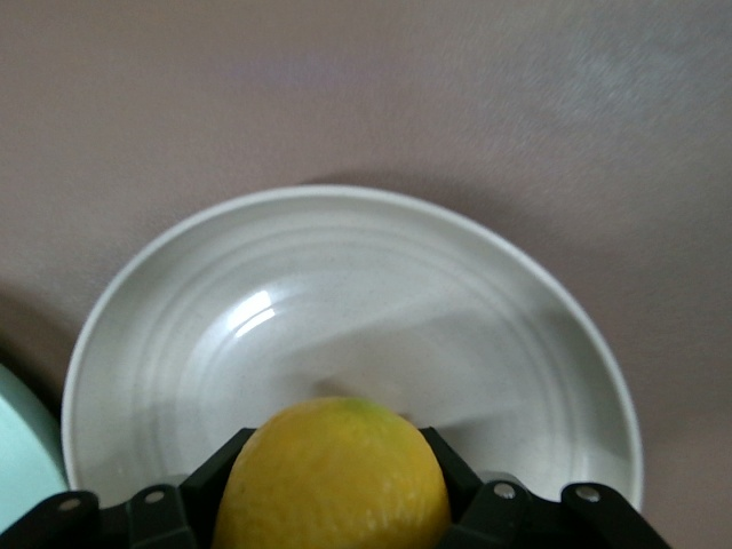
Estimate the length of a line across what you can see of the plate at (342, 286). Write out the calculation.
Real size ≈ 17.4 cm
Opposite edges: (75, 344), (609, 349)
Size in pixels = √((609 − 75)² + (349 − 344)²) = 534 px
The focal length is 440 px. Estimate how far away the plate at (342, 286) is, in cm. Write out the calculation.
Depth = focal length × real size ÷ size in pixels = 440 × 17.4 ÷ 534 = 14.3 cm
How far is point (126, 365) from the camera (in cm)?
16.2
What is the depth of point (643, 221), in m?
0.145
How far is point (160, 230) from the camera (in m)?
0.167
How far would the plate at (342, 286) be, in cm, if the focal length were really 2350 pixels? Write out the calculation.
Depth = focal length × real size ÷ size in pixels = 2350 × 17.4 ÷ 534 = 76.6 cm
